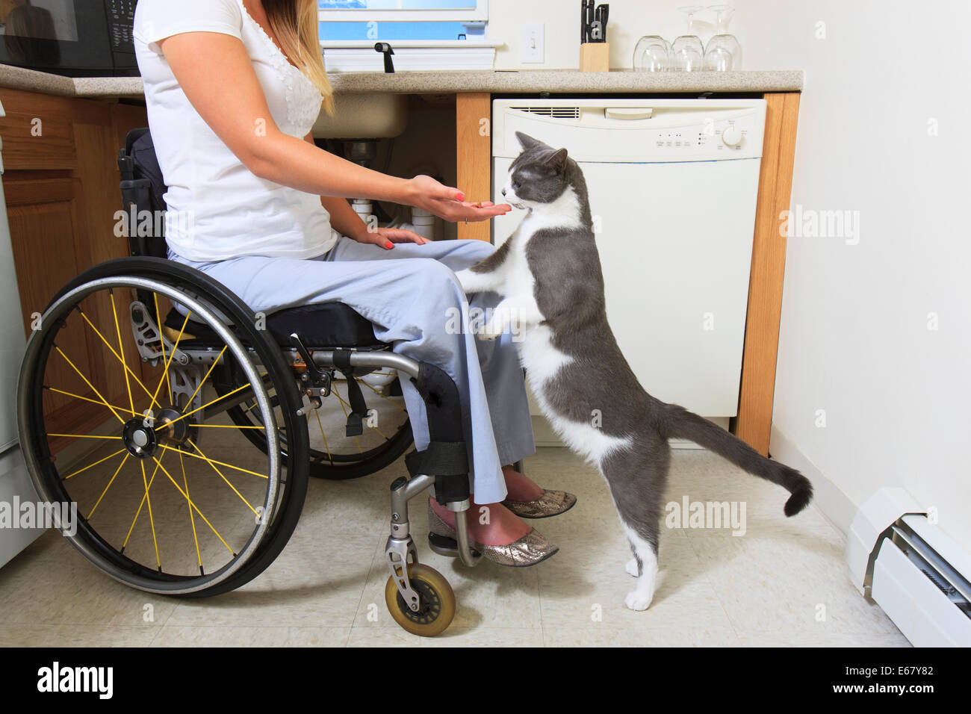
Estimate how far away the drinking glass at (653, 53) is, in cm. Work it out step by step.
Edge pixels: (633, 53), (669, 53)
Real size ~ 11.1 cm
Size in the image = 669 - 633 = 36 px
Focal length ~ 700 px
Depth = focal length * real size / size in the image = 700 * 11.1 / 36 = 215.8 cm
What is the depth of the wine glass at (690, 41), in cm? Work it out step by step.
Edge pixels: (687, 6), (687, 71)
Real size ~ 19.7 cm
Size in the image = 71 - 6 = 65 px
Depth = focal length * real size / size in the image = 700 * 19.7 / 65 = 212.2 cm
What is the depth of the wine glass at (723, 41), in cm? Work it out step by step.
Edge pixels: (723, 5), (723, 71)
Real size ~ 19.5 cm
Size in the image = 71 - 5 = 66 px
Depth = focal length * real size / size in the image = 700 * 19.5 / 66 = 206.8 cm
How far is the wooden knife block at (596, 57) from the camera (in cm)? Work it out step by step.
Edge pixels: (579, 57), (609, 57)
Real size ~ 9.0 cm
Size in the image = 609 - 579 = 30 px
Depth = focal length * real size / size in the image = 700 * 9.0 / 30 = 210.0 cm
